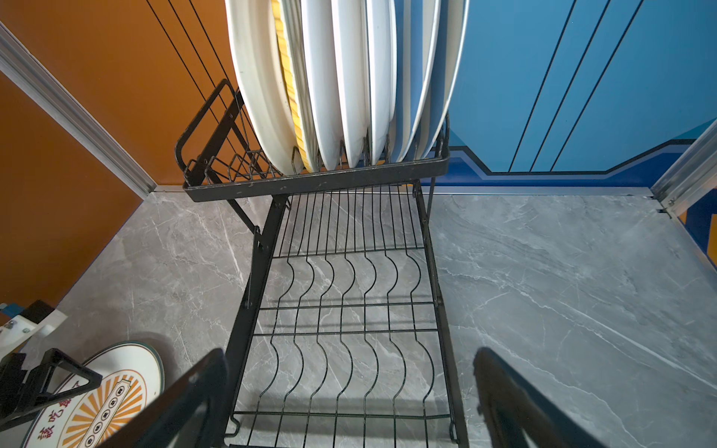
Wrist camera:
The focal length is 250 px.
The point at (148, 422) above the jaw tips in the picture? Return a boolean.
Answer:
false
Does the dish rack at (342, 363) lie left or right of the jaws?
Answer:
left
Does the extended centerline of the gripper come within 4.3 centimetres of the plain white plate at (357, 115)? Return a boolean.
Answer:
false
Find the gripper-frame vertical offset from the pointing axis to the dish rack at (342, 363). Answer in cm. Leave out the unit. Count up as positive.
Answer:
-24.9
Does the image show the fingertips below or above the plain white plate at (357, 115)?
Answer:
below
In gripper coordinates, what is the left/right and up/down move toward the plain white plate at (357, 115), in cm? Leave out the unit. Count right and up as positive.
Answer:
[0.3, 6.6]
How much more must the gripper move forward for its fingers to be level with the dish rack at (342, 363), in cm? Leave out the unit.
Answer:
17.7
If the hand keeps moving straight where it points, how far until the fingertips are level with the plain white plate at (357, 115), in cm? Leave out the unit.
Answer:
15.7
